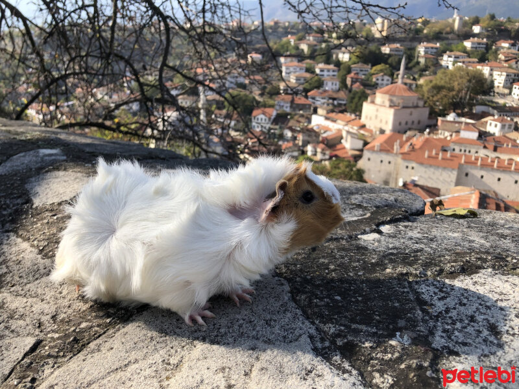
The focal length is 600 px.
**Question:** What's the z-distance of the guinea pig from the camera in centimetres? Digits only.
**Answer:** 48.1

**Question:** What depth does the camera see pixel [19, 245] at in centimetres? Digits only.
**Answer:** 50.0

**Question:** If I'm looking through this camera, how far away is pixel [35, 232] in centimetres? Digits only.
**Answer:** 50.3

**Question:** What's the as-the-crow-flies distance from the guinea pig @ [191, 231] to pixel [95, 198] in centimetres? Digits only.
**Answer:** 8.4

